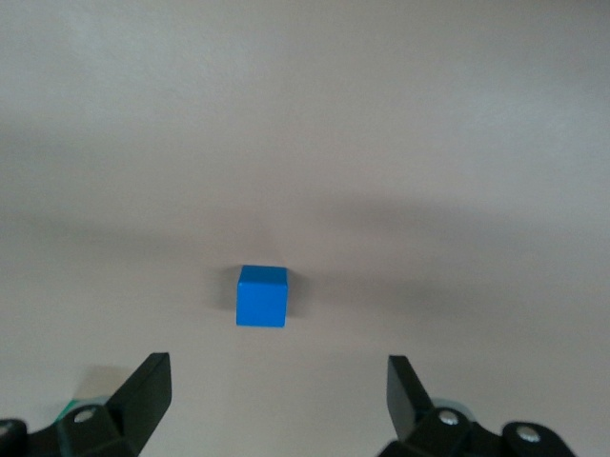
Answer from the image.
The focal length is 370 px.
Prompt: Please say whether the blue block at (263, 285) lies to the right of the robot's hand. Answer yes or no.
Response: no

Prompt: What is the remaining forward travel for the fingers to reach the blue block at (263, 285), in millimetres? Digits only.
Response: 205

